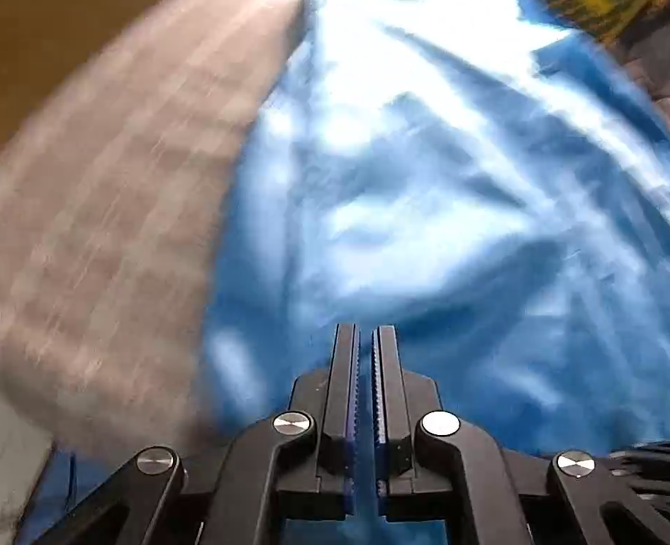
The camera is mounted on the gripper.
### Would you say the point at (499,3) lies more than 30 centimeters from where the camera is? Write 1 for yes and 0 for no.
1

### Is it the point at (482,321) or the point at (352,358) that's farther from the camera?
The point at (482,321).

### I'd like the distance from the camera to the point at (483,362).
~23.7 centimeters.

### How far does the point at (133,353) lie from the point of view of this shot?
~18.8 centimeters.

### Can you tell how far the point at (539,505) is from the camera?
~6.6 centimeters.

